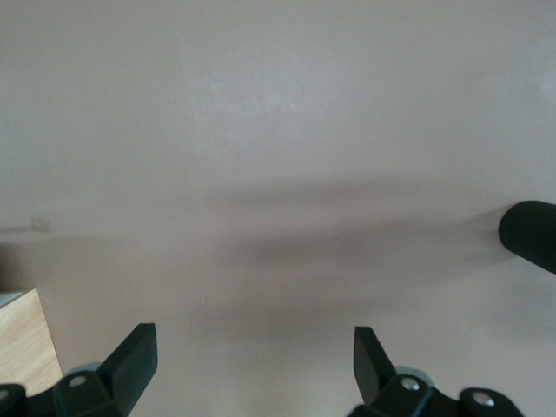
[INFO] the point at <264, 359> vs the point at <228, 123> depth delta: 9 cm
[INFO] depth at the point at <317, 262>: 58 cm
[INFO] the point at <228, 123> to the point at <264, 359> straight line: 42 cm
